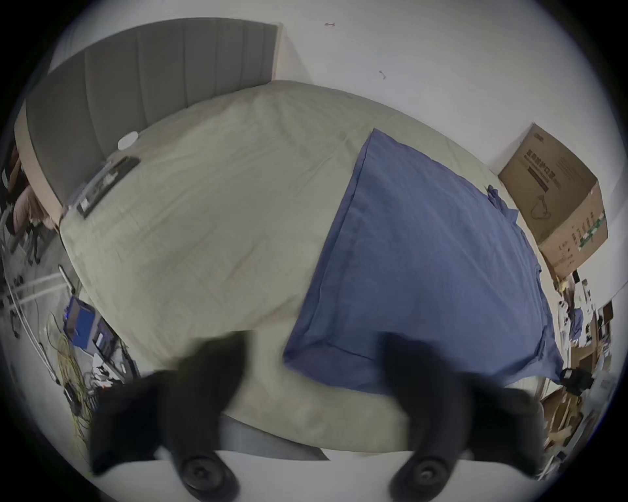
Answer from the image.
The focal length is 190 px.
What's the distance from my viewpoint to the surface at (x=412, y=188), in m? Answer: about 0.285 meters
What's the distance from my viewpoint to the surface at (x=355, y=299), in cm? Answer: about 16.6 centimeters
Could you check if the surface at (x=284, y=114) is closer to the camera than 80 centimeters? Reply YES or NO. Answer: YES
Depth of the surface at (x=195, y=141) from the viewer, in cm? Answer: about 26.7 centimeters
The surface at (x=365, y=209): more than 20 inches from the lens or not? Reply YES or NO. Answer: NO
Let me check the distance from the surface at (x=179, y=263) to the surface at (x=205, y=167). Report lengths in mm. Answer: about 159 millimeters
